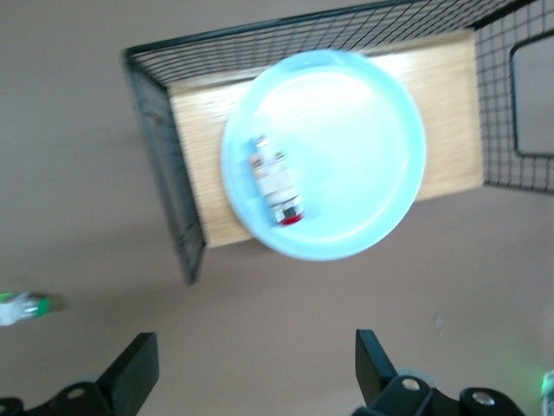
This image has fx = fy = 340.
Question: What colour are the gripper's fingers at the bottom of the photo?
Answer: Black

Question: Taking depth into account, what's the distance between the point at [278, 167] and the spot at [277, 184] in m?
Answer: Best guess: 0.014 metres.

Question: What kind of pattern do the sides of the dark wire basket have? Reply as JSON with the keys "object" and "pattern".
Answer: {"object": "basket", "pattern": "grid"}

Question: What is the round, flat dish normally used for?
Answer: Serving food

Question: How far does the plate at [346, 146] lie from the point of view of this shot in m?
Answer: The plate at [346, 146] sits about 0.315 metres away.

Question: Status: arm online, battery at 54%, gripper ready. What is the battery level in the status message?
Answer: 54%

